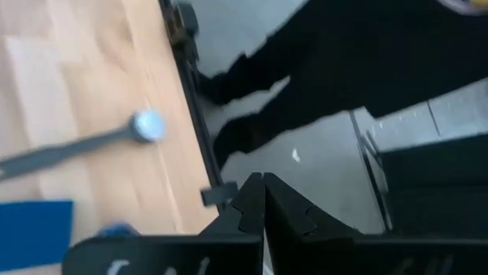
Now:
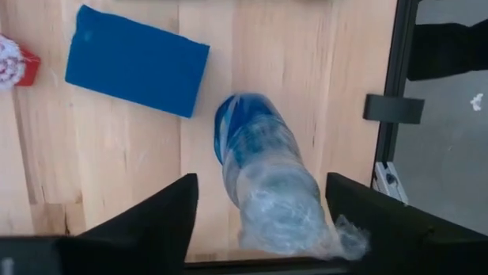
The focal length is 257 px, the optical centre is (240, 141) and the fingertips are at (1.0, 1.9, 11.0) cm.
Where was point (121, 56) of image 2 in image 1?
out of view
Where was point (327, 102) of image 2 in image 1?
[176, 206]
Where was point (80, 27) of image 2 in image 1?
out of view
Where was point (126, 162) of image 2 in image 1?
out of view
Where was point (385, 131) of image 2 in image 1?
[222, 208]
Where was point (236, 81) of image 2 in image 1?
[102, 217]
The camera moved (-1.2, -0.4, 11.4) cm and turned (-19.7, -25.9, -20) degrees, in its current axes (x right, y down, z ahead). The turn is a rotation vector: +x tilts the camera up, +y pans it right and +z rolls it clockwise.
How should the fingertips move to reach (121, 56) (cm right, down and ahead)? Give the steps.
In image 1: out of view, so can't triangulate
Estimated depth ≈ 20.6 cm
Right of the camera ≈ -9.7 cm
Down from the camera ≈ -6.9 cm
Offset = (right, down, depth) - fingertips = (-9.7, -6.9, 20.6) - (1.0, 1.9, 11.0) = (-10.7, -8.8, 9.6) cm
Between the fingers? no
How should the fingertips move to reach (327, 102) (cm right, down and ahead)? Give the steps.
In image 1: (176, 206)
Lens distortion: small
Corrected for the turn = (176, 206) rotated by (19.7, 25.9, 20) degrees = (291, 112)
Parallax in x = 291 - 327 = -36 px
Pixels from centre = 291 - 240 = 51 px
Depth = (focal length × move right - pixels from centre × move ahead) / parallax = (257 × (-1.2) - 51 × 11.4) / (-36) = (-308.4 - 581.4) / (-36) = -889.8 / (-36) = 24.7 cm
Right of the camera = (x - centre x) × depth / focal length = (327 - 240) × 24.7 / 257 = 8.4 cm
Down from the camera = (y - centre y) × depth / focal length = (102 - 141) × 24.7 / 257 = -3.7 cm
Offset = (right, down, depth) - fingertips = (8.4, -3.7, 24.7) - (1.0, 1.9, 11.0) = (7.4, -5.6, 13.7) cm
Between the fingers? no
